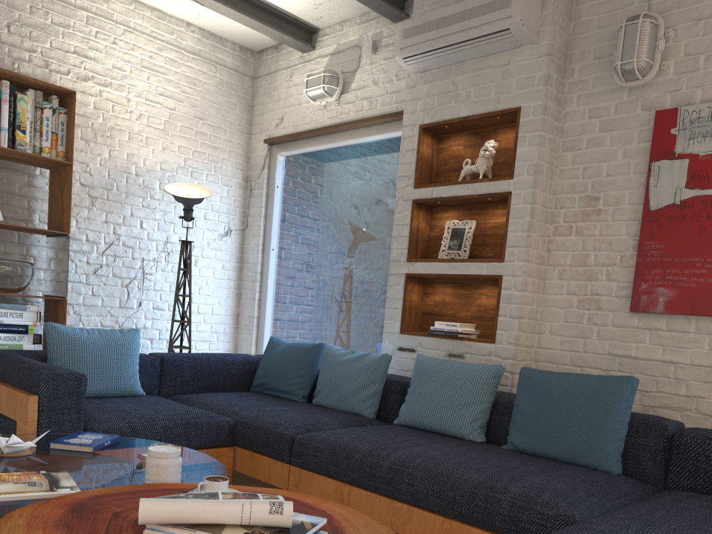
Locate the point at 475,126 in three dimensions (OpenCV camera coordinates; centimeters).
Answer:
(69, -80, 397)

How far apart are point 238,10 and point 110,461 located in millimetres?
3435

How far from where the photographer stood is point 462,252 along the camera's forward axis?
3841 millimetres

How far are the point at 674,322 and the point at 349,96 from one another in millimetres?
2741

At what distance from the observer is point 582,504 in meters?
2.13

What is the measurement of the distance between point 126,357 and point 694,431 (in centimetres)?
283

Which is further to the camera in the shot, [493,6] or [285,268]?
[285,268]

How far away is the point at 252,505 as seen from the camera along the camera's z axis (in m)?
1.32

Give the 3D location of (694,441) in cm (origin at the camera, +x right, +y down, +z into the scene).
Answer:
(135, 69, 251)

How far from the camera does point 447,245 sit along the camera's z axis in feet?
12.8

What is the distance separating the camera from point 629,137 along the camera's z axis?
11.0 ft

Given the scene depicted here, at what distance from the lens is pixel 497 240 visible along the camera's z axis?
381 centimetres

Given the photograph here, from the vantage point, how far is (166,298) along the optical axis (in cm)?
502

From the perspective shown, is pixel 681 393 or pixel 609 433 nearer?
pixel 609 433

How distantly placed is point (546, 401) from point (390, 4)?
2754 millimetres

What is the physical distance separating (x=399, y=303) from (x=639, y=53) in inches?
69.8

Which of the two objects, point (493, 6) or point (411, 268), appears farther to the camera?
point (411, 268)

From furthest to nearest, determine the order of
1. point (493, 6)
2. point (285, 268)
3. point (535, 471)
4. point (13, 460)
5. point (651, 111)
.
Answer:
point (285, 268), point (493, 6), point (651, 111), point (535, 471), point (13, 460)

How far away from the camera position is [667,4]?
3.34 meters

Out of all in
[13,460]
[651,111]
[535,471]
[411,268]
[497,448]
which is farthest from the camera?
[411,268]

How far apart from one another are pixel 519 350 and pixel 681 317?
78 centimetres

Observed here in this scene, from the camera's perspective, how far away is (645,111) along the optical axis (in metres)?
3.33

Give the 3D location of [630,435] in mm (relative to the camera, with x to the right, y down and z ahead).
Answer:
(1160, 704, 2662)
